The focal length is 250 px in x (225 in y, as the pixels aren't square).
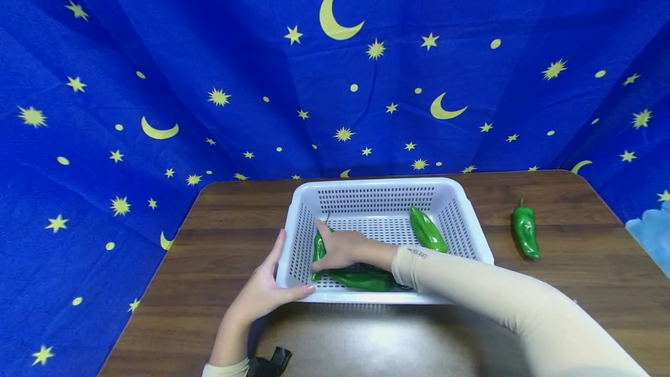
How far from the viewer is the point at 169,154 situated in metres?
0.602

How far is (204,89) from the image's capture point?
1.541 feet

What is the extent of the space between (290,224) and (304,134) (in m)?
0.224

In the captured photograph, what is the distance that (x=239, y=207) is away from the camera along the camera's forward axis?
666 mm

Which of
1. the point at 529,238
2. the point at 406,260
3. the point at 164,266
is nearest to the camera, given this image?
the point at 406,260

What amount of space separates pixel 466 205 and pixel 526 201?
0.743 feet

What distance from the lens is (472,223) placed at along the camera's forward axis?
44.0 centimetres

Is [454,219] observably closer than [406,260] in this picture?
No

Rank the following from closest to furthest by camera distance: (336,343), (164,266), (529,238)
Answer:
1. (336,343)
2. (529,238)
3. (164,266)

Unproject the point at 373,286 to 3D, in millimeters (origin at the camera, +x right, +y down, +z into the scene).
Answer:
(66, 196, 445)

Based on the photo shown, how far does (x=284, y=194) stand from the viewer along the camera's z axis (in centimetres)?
69.3

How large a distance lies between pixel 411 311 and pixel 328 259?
0.185m

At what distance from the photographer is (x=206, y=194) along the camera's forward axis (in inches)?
28.02

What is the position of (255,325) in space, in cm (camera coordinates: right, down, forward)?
(-15.0, 28.1, 45.6)

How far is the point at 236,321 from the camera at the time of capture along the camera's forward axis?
35.8 cm

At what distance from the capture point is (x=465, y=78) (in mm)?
452

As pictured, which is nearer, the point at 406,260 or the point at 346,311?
the point at 406,260

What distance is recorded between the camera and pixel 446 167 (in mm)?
641

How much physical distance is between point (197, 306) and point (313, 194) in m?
0.335

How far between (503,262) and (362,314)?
0.303 meters

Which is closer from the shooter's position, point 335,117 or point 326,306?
point 326,306

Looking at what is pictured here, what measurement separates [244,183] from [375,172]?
383 mm

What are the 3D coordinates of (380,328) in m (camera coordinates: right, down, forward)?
(0.076, 0.272, 0.435)
